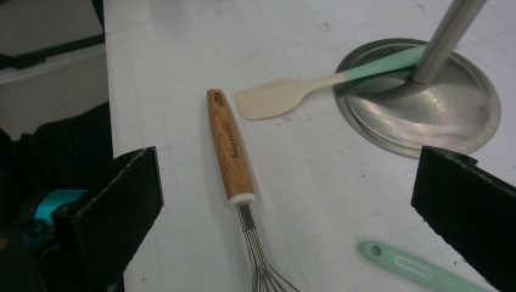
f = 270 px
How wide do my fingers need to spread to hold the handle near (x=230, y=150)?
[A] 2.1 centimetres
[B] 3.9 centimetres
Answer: A
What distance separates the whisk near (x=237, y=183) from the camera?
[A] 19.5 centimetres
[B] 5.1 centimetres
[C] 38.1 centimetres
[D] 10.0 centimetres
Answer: A
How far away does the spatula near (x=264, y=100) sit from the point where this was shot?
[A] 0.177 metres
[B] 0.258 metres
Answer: B
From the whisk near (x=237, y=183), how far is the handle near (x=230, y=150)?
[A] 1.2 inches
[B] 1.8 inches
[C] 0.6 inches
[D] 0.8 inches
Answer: A
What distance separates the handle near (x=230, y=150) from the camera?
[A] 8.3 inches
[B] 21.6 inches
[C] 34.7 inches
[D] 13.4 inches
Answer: A
